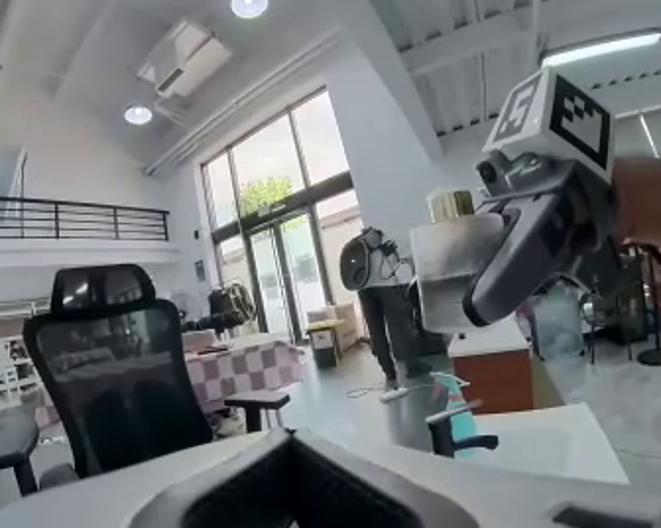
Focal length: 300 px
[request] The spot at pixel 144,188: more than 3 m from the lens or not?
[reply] Yes
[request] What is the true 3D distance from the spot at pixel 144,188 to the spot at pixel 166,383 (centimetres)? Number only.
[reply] 699
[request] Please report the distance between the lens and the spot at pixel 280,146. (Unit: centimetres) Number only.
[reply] 559
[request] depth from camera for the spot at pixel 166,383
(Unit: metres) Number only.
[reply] 0.86
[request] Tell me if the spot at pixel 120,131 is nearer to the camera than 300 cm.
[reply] No
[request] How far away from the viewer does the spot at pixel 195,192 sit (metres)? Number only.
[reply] 6.12
